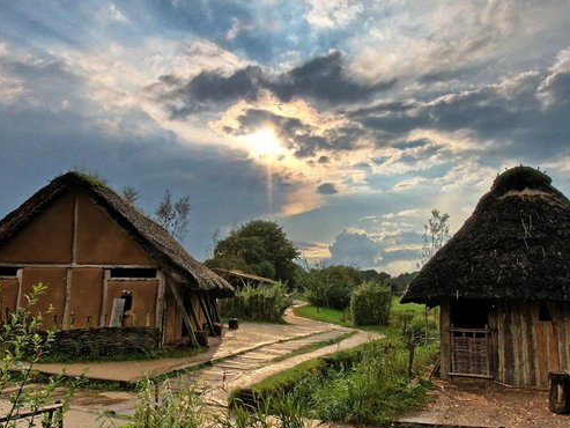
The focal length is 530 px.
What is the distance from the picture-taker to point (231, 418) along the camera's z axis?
7617 mm

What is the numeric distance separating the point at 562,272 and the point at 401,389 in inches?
173

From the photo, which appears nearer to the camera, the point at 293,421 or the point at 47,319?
the point at 293,421

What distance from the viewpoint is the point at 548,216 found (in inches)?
508

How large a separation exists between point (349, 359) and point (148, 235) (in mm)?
6187

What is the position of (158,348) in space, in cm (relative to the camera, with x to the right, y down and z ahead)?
(-324, 345, 1389)

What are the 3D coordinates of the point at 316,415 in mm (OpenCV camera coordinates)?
(511, 3282, 8831)

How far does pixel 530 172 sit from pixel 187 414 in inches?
458

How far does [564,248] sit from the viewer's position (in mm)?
12024

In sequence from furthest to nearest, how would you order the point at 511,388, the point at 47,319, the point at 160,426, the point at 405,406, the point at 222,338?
the point at 222,338 → the point at 47,319 → the point at 511,388 → the point at 405,406 → the point at 160,426

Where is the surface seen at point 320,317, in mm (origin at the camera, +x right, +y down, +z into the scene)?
(1955, 5615, 29193)

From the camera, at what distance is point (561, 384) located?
375 inches

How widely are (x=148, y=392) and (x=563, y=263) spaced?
31.1ft

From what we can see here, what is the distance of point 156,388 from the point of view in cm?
637

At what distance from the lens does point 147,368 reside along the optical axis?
12.0m

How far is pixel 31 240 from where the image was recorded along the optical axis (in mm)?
14801

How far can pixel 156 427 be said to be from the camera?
233 inches

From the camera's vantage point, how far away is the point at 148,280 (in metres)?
14.4

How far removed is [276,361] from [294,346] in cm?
328

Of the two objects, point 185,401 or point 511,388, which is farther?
point 511,388

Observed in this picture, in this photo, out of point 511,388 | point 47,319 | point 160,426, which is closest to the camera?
point 160,426

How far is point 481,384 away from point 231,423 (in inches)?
297

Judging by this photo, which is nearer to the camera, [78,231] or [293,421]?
[293,421]
